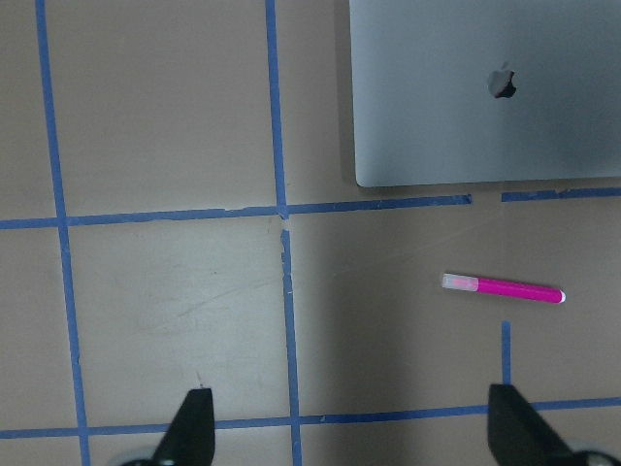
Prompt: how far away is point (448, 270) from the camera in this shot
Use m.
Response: ~0.496 m

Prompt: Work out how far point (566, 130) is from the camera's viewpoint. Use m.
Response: ~0.472 m

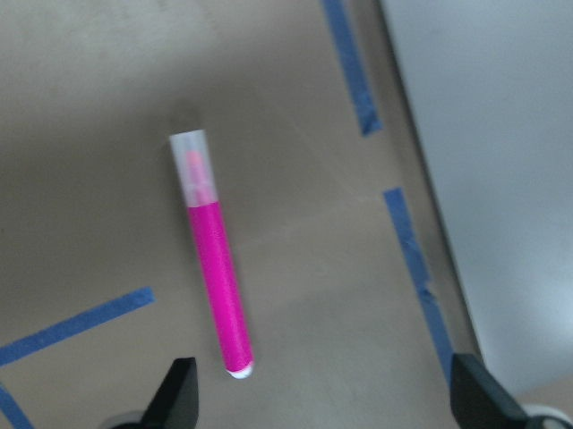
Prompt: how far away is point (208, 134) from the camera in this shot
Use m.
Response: ~0.228 m

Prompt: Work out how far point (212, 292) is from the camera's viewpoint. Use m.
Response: ~0.239 m

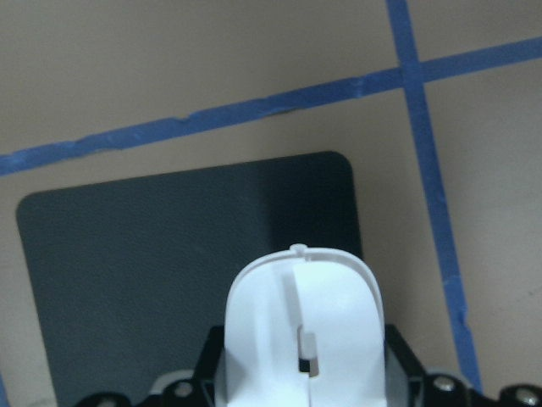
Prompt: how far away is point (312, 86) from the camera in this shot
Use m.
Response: ~0.189 m

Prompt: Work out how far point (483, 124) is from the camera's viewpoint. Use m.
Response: ~0.192 m

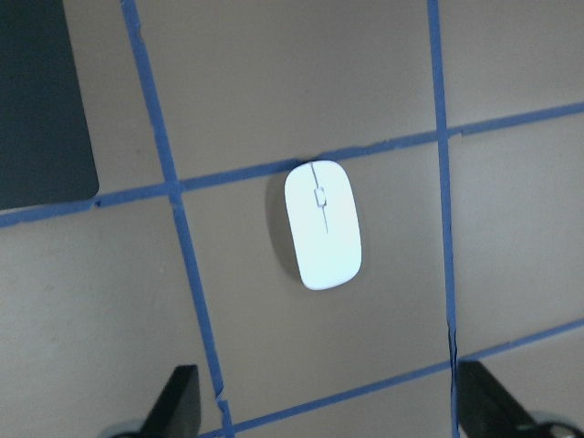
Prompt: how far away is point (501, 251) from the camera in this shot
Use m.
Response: ~0.411 m

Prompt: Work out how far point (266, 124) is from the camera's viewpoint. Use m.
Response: ~0.331 m

